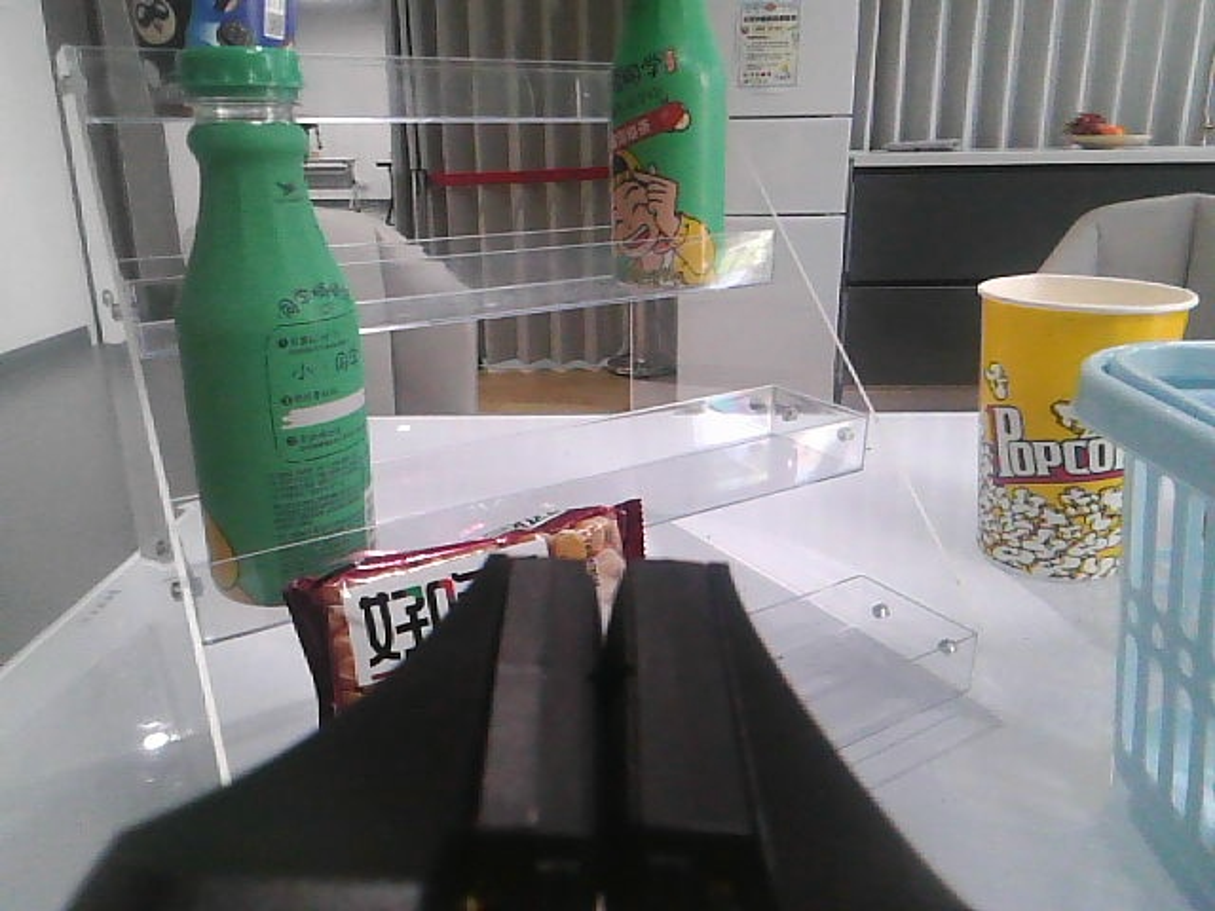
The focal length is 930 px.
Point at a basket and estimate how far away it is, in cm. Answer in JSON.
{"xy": [1145, 397], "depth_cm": 31.7}
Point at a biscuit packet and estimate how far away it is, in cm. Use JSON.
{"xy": [361, 615], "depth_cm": 32.5}
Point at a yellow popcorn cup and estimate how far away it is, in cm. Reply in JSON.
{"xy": [1048, 473], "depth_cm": 56.7}
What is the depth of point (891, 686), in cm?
48.3
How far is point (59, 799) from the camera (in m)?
0.409
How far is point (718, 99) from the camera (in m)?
0.501
